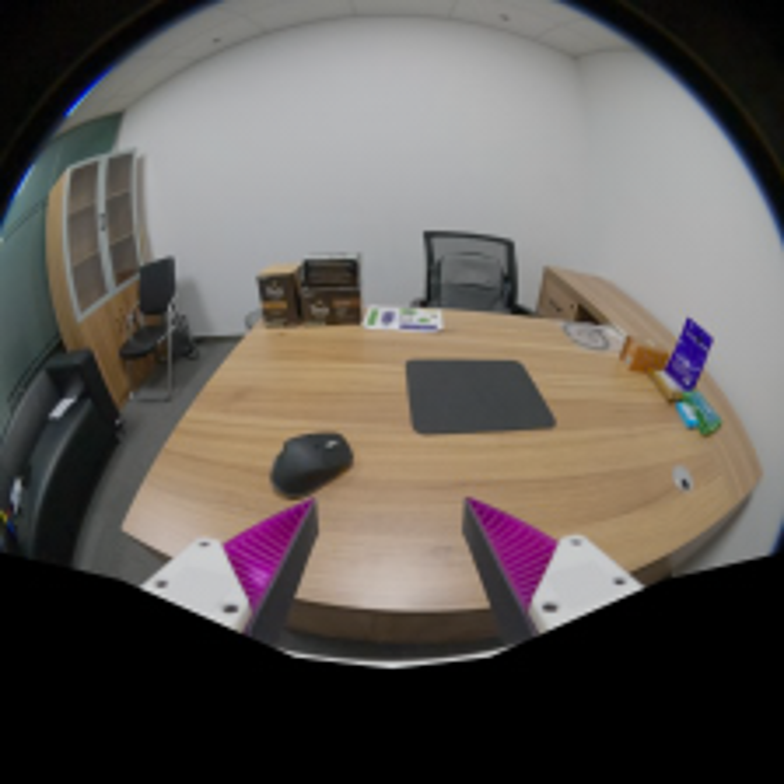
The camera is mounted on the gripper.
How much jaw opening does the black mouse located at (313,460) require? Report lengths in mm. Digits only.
68
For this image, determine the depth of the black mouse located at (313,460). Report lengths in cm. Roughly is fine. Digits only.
37
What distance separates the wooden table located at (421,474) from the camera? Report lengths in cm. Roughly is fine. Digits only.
41
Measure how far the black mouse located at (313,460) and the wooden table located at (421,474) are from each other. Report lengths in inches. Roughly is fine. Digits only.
6
